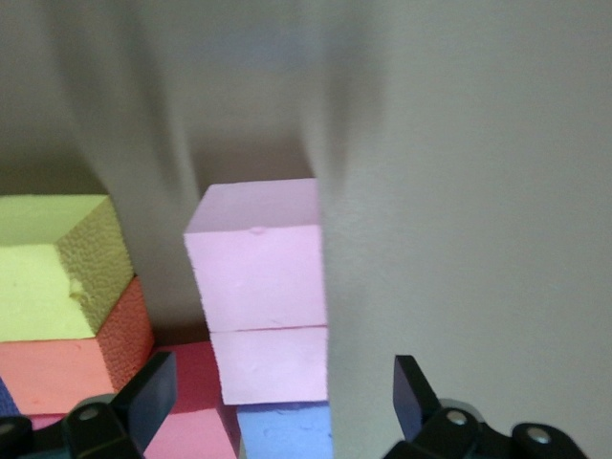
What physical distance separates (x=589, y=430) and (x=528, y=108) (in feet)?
1.02

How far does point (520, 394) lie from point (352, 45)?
0.997 feet

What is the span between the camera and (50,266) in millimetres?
170

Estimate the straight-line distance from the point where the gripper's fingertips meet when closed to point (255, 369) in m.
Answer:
0.04

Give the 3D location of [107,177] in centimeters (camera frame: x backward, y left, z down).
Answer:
(-21.0, 11.5, -3.2)

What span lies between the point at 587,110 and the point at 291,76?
16.1 centimetres

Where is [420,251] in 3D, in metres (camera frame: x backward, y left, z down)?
(-0.239, -0.072, 0.012)

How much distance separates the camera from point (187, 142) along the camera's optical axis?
7.93 inches

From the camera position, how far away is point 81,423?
100 millimetres

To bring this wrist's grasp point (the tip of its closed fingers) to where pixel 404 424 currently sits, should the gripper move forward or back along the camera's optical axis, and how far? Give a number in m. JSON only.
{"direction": "back", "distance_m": 0.031}

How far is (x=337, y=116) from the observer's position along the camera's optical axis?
0.646 ft

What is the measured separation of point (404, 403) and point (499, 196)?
14.5 centimetres

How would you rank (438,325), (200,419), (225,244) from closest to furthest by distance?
(225,244)
(200,419)
(438,325)

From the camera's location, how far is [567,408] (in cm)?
31.8

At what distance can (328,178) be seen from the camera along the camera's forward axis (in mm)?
214

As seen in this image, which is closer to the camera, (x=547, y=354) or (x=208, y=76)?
(x=208, y=76)

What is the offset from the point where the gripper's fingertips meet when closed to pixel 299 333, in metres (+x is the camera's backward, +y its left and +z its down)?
(-0.021, -0.006, -0.012)

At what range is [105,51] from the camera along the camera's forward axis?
0.18 m

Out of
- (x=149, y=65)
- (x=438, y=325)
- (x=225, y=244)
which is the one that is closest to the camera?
(x=225, y=244)

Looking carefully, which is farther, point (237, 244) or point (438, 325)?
point (438, 325)

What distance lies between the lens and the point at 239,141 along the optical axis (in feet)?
0.66

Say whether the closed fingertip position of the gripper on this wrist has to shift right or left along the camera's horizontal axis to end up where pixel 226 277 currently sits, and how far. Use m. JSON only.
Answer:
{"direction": "left", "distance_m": 0.027}

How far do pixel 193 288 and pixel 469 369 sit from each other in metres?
0.22

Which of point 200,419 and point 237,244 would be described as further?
point 200,419

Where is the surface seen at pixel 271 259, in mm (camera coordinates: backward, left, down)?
(-165, 17, 12)

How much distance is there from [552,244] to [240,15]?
0.23 m

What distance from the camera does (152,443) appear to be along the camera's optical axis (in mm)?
233
